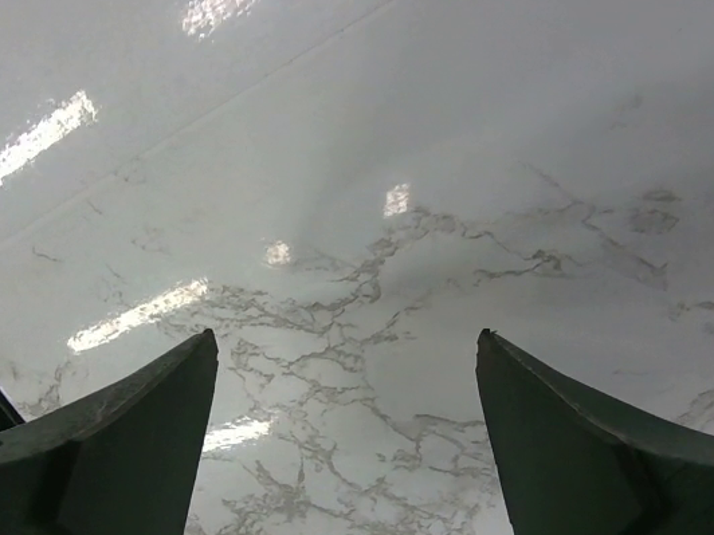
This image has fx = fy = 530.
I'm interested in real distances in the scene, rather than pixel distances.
Q: How far apart, point to point, are the spot at <208, 515> and the spot at <588, 349>?
A: 18.7 cm
Q: The spot at <588, 349> further away than the spot at <208, 515>?
A: no
Q: The spot at <263, 416>: how much farther than the spot at <78, 118>?
A: 3.3 cm
